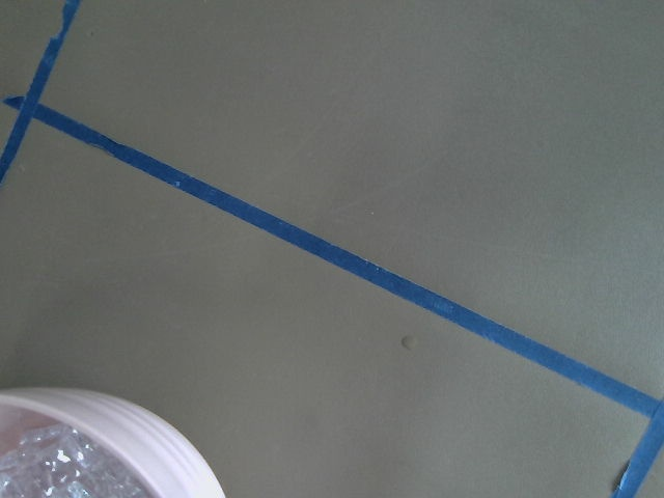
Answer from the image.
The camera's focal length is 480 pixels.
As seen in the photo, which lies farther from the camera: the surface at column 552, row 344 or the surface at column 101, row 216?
the surface at column 101, row 216
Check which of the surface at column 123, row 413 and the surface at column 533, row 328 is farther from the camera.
the surface at column 533, row 328
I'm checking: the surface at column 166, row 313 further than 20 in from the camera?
no
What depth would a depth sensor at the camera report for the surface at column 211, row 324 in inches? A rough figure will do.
about 11 in
